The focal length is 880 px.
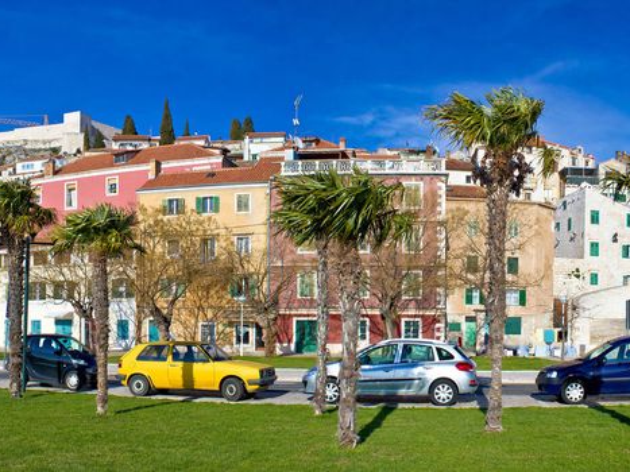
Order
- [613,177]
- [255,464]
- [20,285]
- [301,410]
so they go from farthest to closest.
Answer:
[20,285] > [301,410] > [613,177] > [255,464]

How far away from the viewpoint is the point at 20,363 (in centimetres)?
2391

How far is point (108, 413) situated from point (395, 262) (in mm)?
26865

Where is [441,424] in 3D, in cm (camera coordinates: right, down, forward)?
(239, 356, 1656)

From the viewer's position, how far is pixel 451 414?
18.4 metres

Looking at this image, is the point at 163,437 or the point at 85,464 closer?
the point at 85,464

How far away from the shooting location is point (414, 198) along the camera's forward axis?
133ft

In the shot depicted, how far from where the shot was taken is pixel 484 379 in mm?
29040

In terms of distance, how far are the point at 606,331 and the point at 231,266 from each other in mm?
27119

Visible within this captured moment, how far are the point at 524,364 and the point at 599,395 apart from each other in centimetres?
1505

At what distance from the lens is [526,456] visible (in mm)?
12653

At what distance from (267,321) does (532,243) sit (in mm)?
17299

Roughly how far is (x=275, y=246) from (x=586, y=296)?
79.9 feet

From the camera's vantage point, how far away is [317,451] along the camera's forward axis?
13653mm

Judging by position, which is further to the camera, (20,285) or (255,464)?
(20,285)

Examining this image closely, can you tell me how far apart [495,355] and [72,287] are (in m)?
37.9

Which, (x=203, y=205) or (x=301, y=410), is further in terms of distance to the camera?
(x=203, y=205)

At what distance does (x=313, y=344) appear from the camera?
51.3 metres

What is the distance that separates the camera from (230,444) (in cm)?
1436

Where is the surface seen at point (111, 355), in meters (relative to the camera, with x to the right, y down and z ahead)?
(-10.39, 6.19, 48.04)

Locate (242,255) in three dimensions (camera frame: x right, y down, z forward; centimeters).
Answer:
(-392, 108, 5004)

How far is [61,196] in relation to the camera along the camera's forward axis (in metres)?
66.8

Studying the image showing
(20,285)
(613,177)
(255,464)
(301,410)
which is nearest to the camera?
(255,464)
